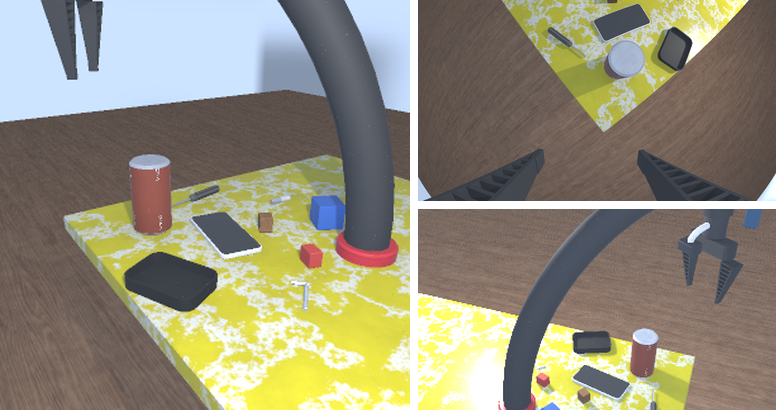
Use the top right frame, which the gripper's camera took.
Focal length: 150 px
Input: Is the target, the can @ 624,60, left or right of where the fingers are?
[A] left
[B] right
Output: B
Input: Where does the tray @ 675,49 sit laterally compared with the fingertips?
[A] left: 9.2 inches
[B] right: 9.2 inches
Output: B
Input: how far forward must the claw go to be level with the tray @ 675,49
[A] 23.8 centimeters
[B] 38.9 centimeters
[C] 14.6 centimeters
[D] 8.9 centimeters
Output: A
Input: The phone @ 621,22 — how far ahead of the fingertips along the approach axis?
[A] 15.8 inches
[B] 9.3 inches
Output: B
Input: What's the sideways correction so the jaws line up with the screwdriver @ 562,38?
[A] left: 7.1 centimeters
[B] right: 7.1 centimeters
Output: A
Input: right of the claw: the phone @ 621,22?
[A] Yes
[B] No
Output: A
